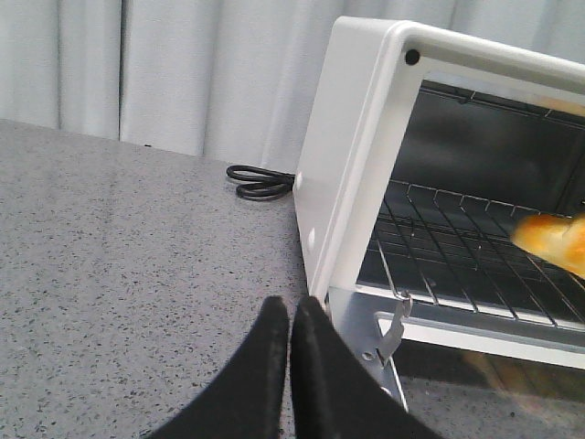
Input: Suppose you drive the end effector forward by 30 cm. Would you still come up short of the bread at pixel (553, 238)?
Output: No.
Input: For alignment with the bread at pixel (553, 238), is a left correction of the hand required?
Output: No.
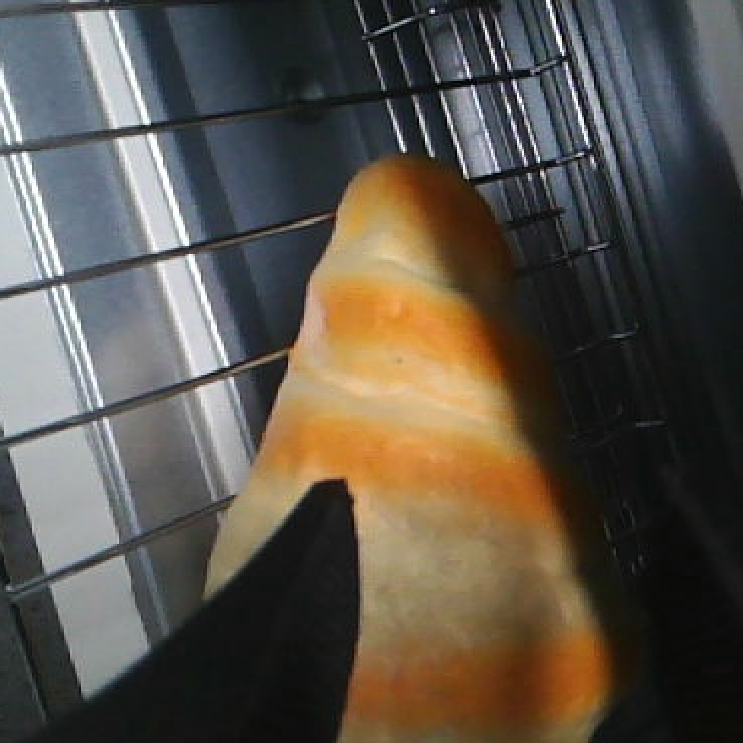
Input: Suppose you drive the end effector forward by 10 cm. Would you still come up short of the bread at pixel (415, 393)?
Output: No.
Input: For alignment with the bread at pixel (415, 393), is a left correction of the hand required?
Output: Yes.
